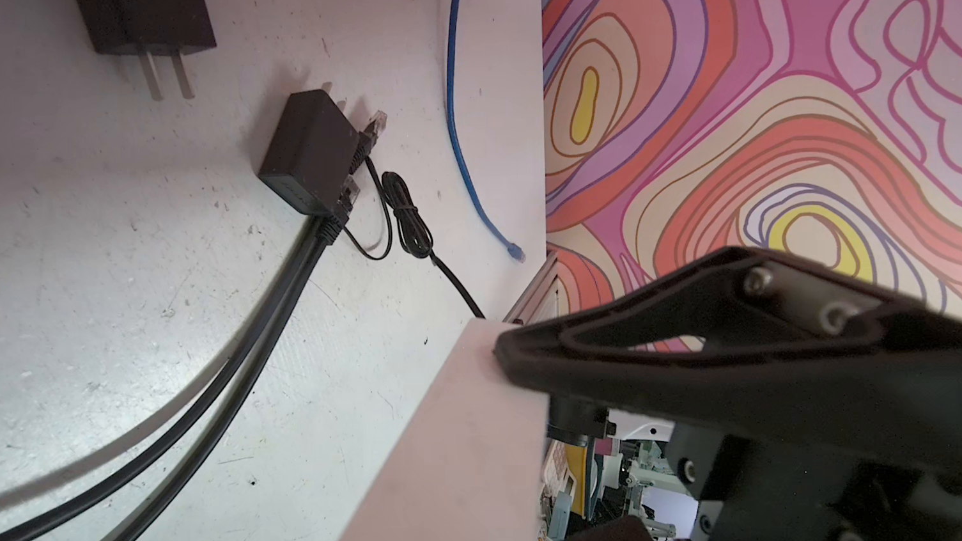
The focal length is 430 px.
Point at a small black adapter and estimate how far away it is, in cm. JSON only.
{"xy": [309, 152], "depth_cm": 21.7}
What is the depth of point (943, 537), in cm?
8.6
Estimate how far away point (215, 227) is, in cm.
20.5
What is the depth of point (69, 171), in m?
0.153
